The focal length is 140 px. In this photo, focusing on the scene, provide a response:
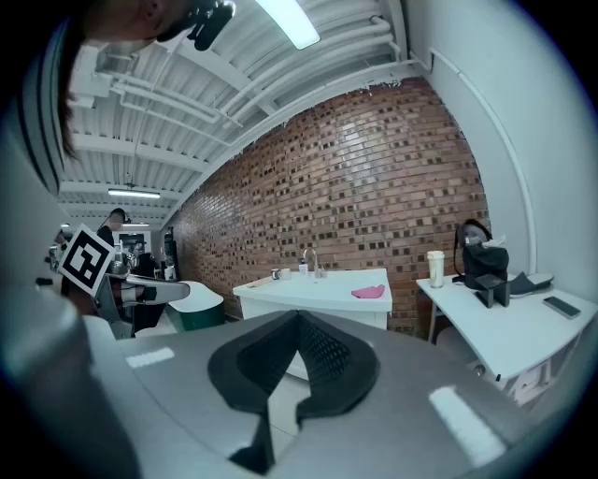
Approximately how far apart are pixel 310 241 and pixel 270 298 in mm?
606

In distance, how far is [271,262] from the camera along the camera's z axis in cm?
143.4

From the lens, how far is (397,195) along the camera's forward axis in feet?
2.929

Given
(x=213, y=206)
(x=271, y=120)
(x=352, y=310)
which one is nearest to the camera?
(x=352, y=310)

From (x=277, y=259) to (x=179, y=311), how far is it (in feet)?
3.964

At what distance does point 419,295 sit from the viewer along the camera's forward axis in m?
0.824

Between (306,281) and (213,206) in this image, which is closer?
(306,281)

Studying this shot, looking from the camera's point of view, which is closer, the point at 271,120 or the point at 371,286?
the point at 371,286

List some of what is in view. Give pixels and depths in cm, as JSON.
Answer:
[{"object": "cabinet", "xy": [312, 292], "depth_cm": 80.8}]

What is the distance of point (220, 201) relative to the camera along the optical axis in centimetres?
187.1

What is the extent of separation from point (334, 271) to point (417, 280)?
0.621 metres

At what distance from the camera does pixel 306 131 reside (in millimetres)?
1218

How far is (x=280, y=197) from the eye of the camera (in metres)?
1.361

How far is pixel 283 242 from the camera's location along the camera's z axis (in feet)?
4.453

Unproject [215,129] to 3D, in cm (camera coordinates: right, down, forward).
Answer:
(-123.7, -158.5, 155.2)

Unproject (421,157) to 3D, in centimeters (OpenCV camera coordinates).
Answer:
(91.2, -61.5, 78.2)

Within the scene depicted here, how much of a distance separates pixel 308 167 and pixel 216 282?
2.077m

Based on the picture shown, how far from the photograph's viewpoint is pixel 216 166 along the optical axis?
1957 millimetres
